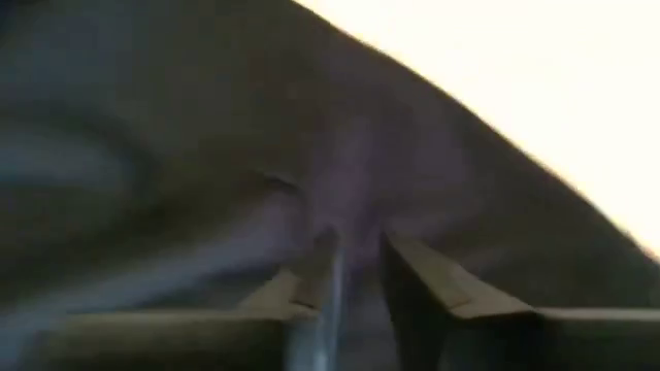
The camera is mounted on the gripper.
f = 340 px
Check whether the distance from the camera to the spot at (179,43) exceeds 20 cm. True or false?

False

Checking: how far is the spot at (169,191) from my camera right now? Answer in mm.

Roughly 132 mm

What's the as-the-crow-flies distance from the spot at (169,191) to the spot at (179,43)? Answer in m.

Roughly 0.06 m

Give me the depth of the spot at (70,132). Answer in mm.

Roughly 124 mm

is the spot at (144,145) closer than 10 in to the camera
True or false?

True

